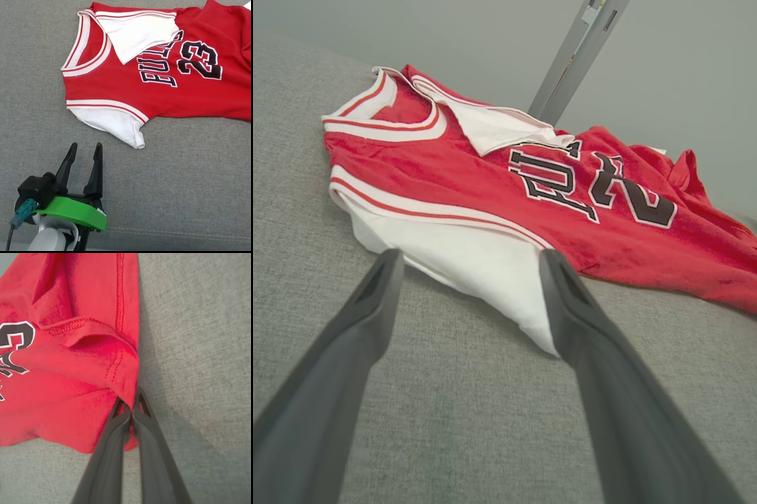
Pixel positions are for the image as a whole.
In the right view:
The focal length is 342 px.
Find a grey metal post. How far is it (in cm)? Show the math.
Location: (579, 61)
Opposite edges: (561, 47), (592, 65)
Size in pixels = sqrt((592 - 561)^2 + (65 - 47)^2) = 36 px
Real size ≈ 7.1 cm
Depth = focal length * real size / size in pixels = 342 * 7.1 / 36 = 67.4 cm
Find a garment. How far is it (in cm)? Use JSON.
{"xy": [485, 203], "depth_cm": 23.2}
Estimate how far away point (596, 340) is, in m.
0.074
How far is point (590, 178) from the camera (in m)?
0.293
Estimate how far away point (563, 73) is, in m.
0.672
